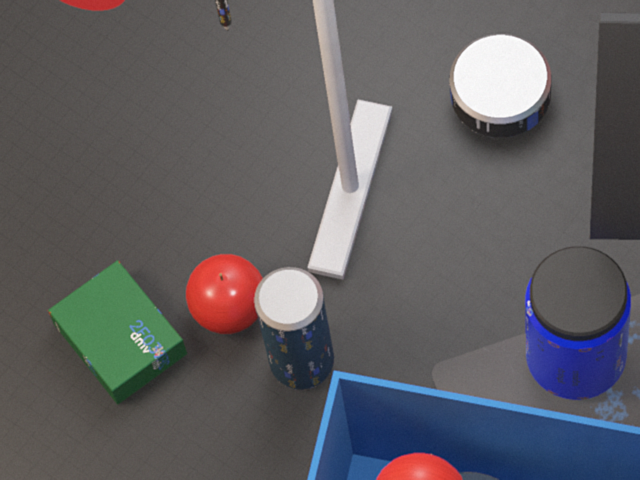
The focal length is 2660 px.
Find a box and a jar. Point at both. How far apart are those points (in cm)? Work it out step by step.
Box: pixel (117, 332), depth: about 215.2 cm
Jar: pixel (577, 323), depth: about 201.2 cm
Offset across the image: about 35.9 cm
Depth offset = 215.2 - 201.2 = 14.0 cm
Distance = sqrt(offset across the image^2 + depth offset^2) = sqrt(35.9^2 + 14.0^2) = 38.5 cm
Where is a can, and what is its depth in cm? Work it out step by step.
Pixel: (295, 327)
Edges: (262, 335), (327, 321)
Span in pixels = sqrt((327 - 262)^2 + (335 - 321)^2) = 66 px
Actual span: about 5.2 cm
Distance = focal length * actual span / span in pixels = 2660 * 5.2 / 66 = 209.6 cm
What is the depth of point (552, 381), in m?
2.102
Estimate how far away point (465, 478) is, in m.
2.014
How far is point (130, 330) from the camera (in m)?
2.152
